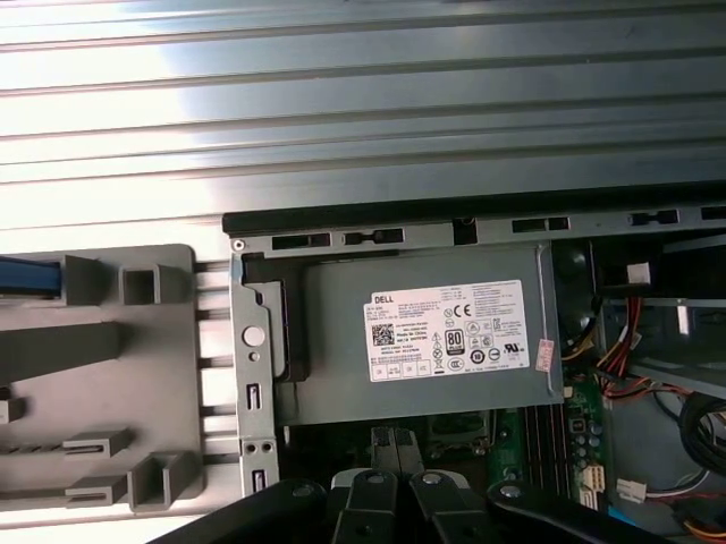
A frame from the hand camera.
Query: From where this photo was taken, how far away is point 258,356? A rough figure will do.
Result: ~0.20 m
Query: I'm trying to tell which is farther from the camera, point 182,184 or point 480,321.
Result: Point 182,184
Query: Which is at less depth: point 304,22 or point 359,281?
Result: Point 359,281
Query: what is distance of point 7,227 to the camera
A rough figure will do.
Result: ~0.37 m
Query: Point 348,22 — depth? A rough figure will do.
Result: ~0.39 m
